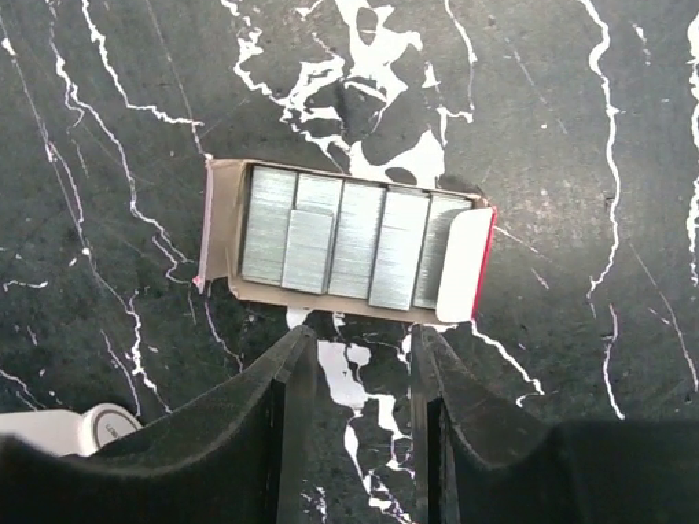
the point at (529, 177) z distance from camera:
176 mm
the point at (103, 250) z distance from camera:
184 mm
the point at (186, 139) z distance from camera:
174 mm
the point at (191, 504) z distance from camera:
62 mm
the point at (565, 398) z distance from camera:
199 mm
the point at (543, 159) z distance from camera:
175 mm
